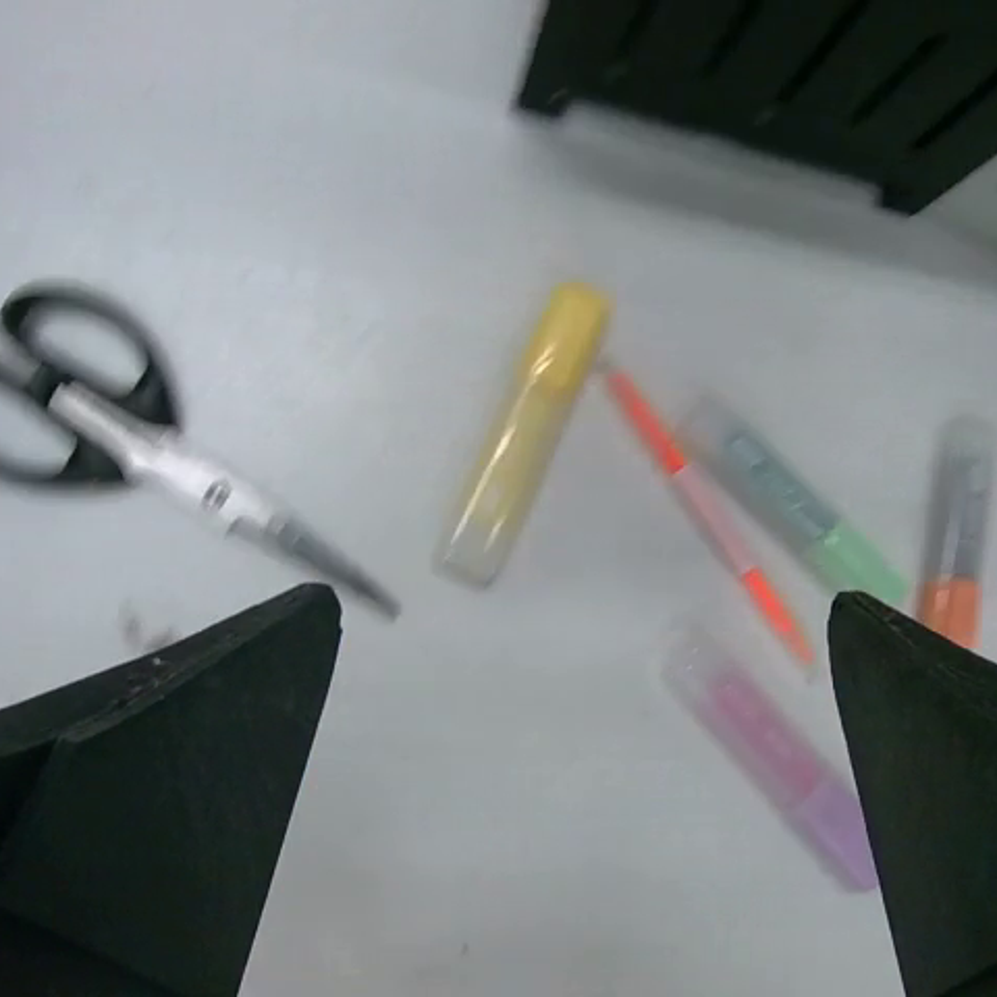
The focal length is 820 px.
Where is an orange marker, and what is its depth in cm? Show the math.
Position in the image: (696, 493)
Edge pixels: (611, 365), (811, 664)
Size in the image = √((811 − 611)² + (664 − 365)²) = 360 px
Real size ≈ 14.3 cm
Depth = focal length × real size ÷ size in the image = 820 × 14.3 ÷ 360 = 32.6 cm
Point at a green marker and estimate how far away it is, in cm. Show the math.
Position in the image: (725, 445)
Edge pixels: (772, 531), (810, 490)
Size in the image = √((810 − 772)² + (531 − 490)²) = 56 px
Real size ≈ 2.2 cm
Depth = focal length × real size ÷ size in the image = 820 × 2.2 ÷ 56 = 32.2 cm
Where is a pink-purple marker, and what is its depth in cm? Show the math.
Position in the image: (707, 680)
Edge pixels: (756, 782), (805, 740)
Size in the image = √((805 − 756)² + (782 − 740)²) = 65 px
Real size ≈ 2.6 cm
Depth = focal length × real size ÷ size in the image = 820 × 2.6 ÷ 65 = 32.8 cm
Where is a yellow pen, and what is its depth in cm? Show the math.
Position in the image: (549, 374)
Edge pixels: (461, 580), (589, 286)
Size in the image = √((589 − 461)² + (580 − 286)²) = 321 px
Real size ≈ 11.9 cm
Depth = focal length × real size ÷ size in the image = 820 × 11.9 ÷ 321 = 30.4 cm
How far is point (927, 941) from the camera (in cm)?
10.4
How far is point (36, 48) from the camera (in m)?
0.274
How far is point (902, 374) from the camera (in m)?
0.360
